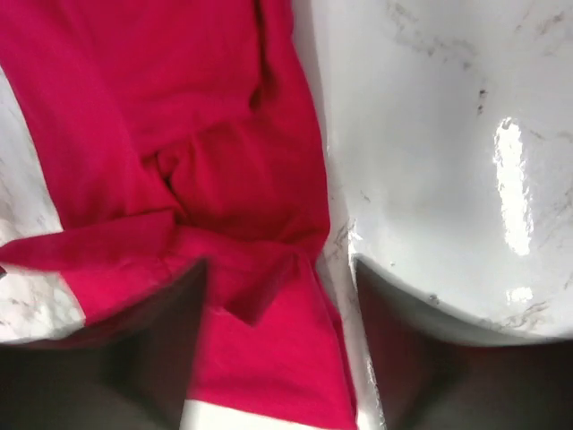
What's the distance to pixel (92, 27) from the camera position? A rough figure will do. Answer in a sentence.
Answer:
Its depth is about 186 mm.
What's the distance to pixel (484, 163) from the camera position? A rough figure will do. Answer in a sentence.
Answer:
Its depth is about 143 mm.
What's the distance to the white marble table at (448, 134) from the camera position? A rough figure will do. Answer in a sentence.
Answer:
Its depth is about 144 mm.
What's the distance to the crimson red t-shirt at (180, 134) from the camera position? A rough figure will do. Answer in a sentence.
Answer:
Its depth is about 185 mm.
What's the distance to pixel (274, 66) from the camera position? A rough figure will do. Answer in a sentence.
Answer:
Its depth is about 156 mm.
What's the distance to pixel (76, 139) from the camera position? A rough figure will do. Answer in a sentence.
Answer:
Its depth is about 224 mm.
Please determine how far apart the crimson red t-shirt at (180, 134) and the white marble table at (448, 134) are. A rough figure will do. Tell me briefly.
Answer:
About 130 mm.
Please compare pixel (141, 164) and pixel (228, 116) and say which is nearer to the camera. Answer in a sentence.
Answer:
Pixel (228, 116) is closer.
